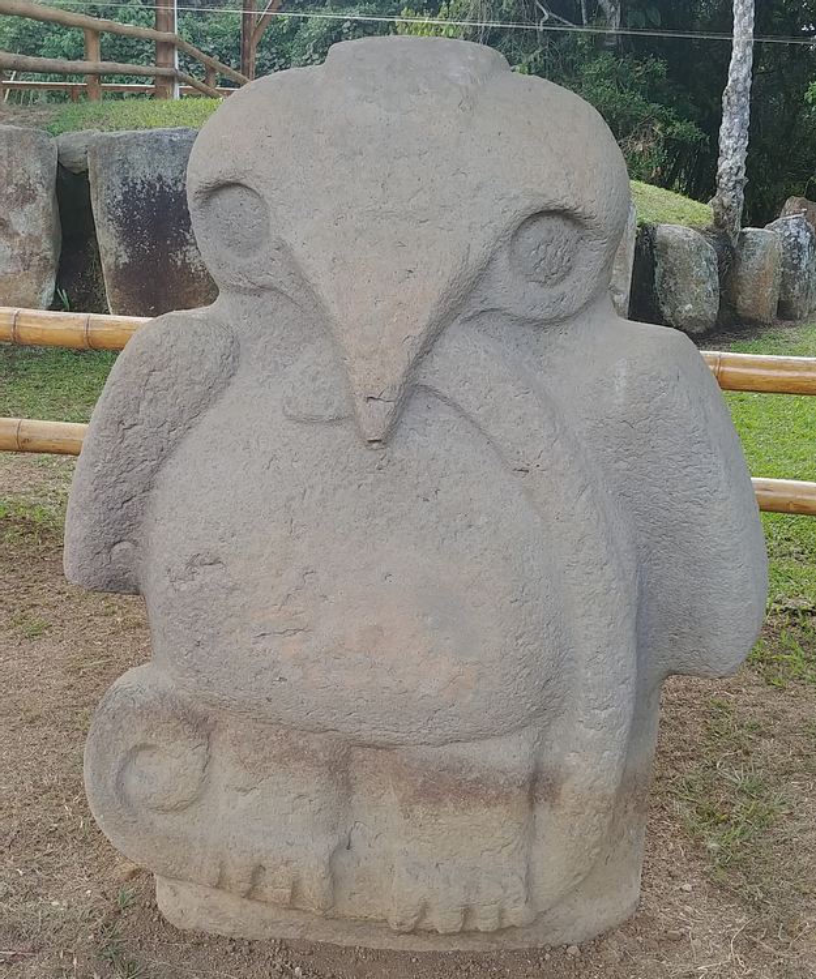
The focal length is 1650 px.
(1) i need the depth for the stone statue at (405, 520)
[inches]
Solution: approximately 91.6 in
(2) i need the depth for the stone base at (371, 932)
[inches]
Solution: approximately 101.8 in
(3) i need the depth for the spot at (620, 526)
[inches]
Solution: approximately 93.0 in
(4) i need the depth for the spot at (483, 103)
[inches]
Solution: approximately 90.0 in
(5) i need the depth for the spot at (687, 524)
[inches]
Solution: approximately 93.1 in
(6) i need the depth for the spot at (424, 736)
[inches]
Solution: approximately 93.0 in
